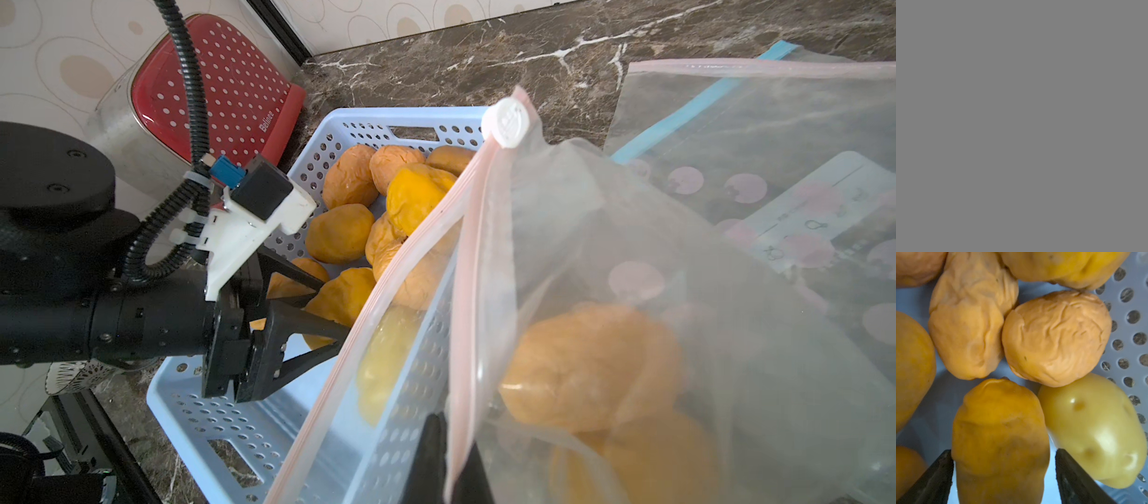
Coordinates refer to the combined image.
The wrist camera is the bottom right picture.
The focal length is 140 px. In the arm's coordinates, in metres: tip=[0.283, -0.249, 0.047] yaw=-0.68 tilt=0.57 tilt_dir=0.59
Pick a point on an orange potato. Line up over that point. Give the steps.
Orange potato: at (1001, 426)
Where the gripper would land: (1004, 457)
Offset right in the image ≈ -0.006 m
Offset up in the image ≈ 0.025 m
Image right, in the arm's axes = (cos(yaw), sin(yaw)) = (cos(-0.68), sin(-0.68)) = (0.778, -0.629)
Image up, in the arm's axes = (-sin(yaw), cos(yaw)) = (0.629, 0.778)
Move = offset right * image right + offset up * image up = -0.006 * (0.778, -0.629) + 0.025 * (0.629, 0.778) = (0.011, 0.023) m
Target = tip + move = (0.283, -0.249) + (0.011, 0.023) = (0.294, -0.226) m
Length of the move = sqrt(0.011^2 + 0.023^2) = 0.025 m
Already lined up (within 0.02 m)? 0.025 >= 0.02, so no
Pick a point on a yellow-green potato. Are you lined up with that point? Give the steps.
Yellow-green potato: at (1092, 430)
Where the gripper would land: (1004, 457)
Offset right in the image ≈ 0.056 m
Offset up in the image ≈ 0.017 m
Image right, in the arm's axes = (cos(yaw), sin(yaw)) = (cos(-0.68), sin(-0.68)) = (0.778, -0.629)
Image up, in the arm's axes = (-sin(yaw), cos(yaw)) = (0.629, 0.778)
Move = offset right * image right + offset up * image up = 0.056 * (0.778, -0.629) + 0.017 * (0.629, 0.778) = (0.054, -0.022) m
Target = tip + move = (0.283, -0.249) + (0.054, -0.022) = (0.337, -0.271) m
Length of the move = sqrt(0.054^2 + (-0.022)^2) = 0.058 m
Lined up (within 0.02 m)? 0.058 >= 0.02, so no
